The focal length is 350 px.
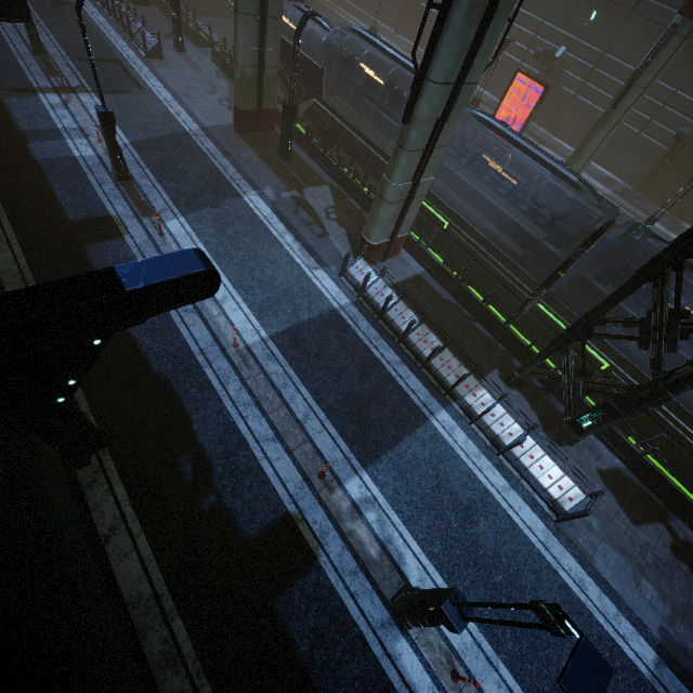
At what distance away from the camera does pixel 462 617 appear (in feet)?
19.3

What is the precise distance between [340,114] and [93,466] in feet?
59.5

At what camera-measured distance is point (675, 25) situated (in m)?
15.2

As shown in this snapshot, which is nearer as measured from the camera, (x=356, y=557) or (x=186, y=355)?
(x=356, y=557)

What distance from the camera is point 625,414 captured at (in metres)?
9.81

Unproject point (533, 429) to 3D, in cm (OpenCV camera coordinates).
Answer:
(556, 247, 1031)

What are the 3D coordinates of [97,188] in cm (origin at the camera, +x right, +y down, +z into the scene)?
(-946, -600, 1319)

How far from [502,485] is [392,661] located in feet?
17.6

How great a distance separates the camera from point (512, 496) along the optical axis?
10.2 m

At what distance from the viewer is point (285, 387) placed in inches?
409

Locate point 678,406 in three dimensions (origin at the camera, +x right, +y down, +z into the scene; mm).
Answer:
(10775, 1951, 11250)

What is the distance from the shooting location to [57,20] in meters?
20.2

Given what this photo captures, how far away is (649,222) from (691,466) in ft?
45.7

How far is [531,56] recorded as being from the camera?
98.8ft

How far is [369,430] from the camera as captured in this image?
1027 cm

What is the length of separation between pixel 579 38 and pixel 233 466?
39.7m

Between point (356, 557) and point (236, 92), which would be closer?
point (356, 557)

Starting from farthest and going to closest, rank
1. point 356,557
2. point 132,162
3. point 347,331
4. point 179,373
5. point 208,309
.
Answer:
1. point 132,162
2. point 347,331
3. point 208,309
4. point 179,373
5. point 356,557

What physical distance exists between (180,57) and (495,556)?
29.9 meters

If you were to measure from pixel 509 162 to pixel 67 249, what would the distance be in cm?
2676

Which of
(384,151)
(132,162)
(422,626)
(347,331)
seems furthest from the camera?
(384,151)

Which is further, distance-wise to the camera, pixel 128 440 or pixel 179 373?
pixel 179 373

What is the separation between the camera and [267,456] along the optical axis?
912cm
